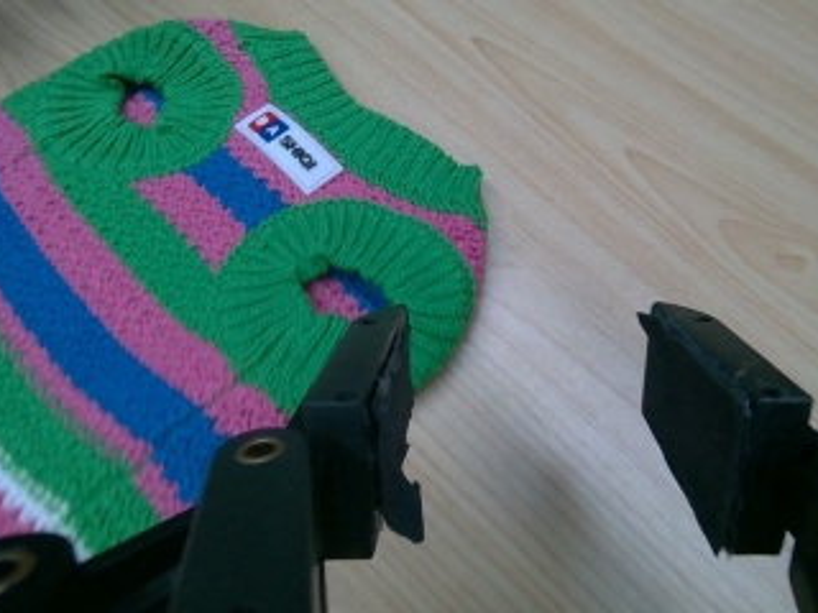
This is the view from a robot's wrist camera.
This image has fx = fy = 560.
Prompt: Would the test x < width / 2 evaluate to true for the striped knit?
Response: yes

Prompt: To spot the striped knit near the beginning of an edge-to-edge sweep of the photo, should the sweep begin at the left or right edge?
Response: left

